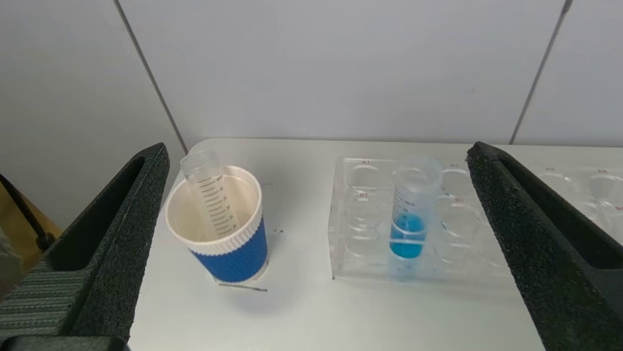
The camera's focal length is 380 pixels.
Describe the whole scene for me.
Two dark gripper fingers reach in from the sides over a white tabletop, with pale panels behind it. On the left, a clear tube leans in a white and blue cup. Toward the right, a clear plastic rack with round holes holds a tube with some blue liquid in it.
The empty tube at [209, 195] is how far from the camera? I need it in cm. Round it. Answer in a sentence.
The camera is 33 cm from the empty tube at [209, 195].
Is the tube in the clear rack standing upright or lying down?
Standing upright
Checking: how far is the surface at [409, 143] from my camera right now? I need it in cm. Round it. Answer in a sentence.
It's 47 cm away.
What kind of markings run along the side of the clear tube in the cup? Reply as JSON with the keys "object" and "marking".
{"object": "clear tube in the cup", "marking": "graduation lines"}
Say the depth of the surface at [421, 261]. I need it in cm. Round it. Tell me briefly.
37 cm, roughly.
The empty tube at [209, 195] and the surface at [573, 93]: distance? I need it in cm. Round it. Tell me briefly.
About 37 cm, straight-line.
